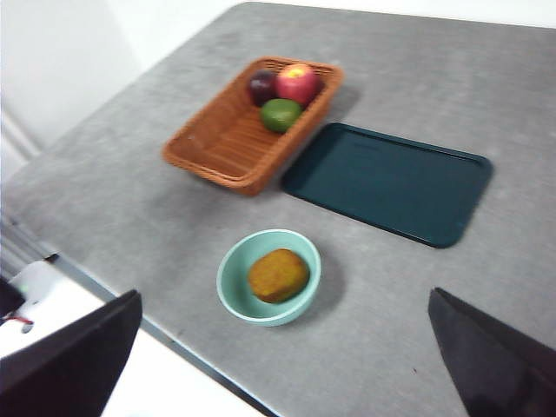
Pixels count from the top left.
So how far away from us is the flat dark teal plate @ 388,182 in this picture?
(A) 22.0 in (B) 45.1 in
A
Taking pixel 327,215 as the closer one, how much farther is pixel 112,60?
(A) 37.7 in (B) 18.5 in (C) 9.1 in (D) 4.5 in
A
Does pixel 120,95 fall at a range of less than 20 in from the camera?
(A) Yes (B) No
B
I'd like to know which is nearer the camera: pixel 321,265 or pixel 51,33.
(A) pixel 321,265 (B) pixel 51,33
A
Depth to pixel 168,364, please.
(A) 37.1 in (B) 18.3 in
B
